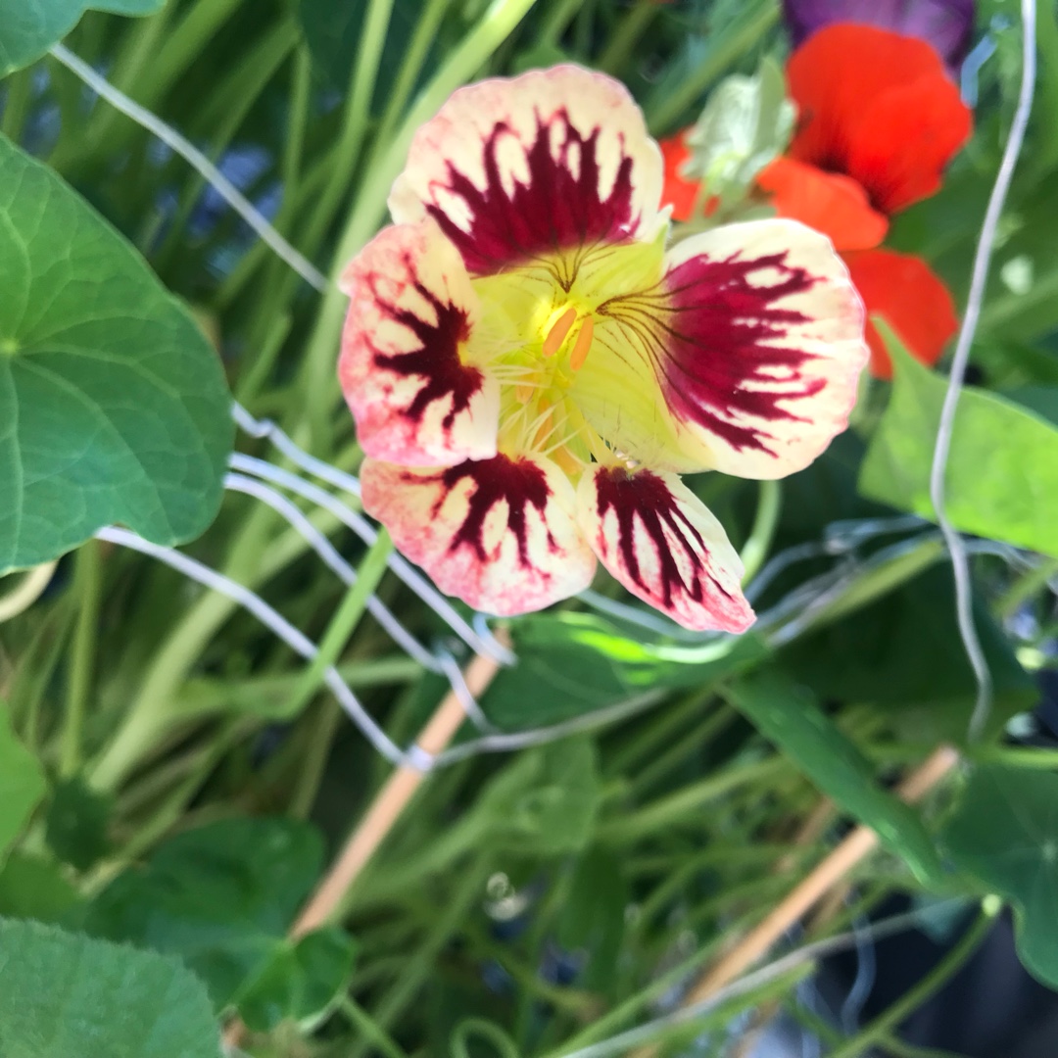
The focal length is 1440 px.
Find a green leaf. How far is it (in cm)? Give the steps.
Position in the image: (597, 668)
Opposite edges: (493, 680), (764, 649)
Size in the image = √((764 - 493)² + (680 - 649)²) = 273 px
Physical size ≈ 3.4 cm
Depth = focal length · physical size / size in the image = 1440 · 3.4 / 273 = 17.9 cm
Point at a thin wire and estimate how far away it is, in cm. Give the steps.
Position in the image: (276, 627)
Opposite edges: (111, 526), (428, 764)
Size in the image = √((428 - 111)² + (764 - 526)²) = 396 px
Physical size ≈ 4.8 cm
Depth = focal length · physical size / size in the image = 1440 · 4.8 / 396 = 17.5 cm
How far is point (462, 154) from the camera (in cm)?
12.5
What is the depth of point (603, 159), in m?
0.128
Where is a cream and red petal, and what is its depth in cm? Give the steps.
Position in the image: (730, 355)
Opposite edges: (599, 431), (850, 285)
Size in the image = √((850 - 599)² + (431 - 285)²) = 290 px
Physical size ≈ 2.7 cm
Depth = focal length · physical size / size in the image = 1440 · 2.7 / 290 = 13.4 cm
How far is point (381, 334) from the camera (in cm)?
12.3
